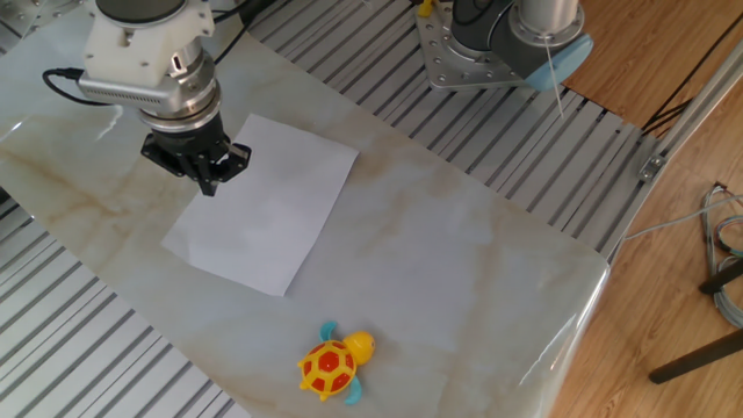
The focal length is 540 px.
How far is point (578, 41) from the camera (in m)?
0.84
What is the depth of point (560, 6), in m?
0.76
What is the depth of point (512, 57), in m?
0.90
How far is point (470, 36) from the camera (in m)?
0.97
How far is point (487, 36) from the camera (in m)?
0.93
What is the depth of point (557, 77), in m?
0.90
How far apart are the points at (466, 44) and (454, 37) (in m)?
0.03
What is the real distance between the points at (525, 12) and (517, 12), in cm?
2.7
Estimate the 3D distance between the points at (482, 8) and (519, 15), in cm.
11.2
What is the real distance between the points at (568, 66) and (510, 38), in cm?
10.8
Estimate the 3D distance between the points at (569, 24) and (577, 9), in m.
0.03
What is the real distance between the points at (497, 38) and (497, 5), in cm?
5.4
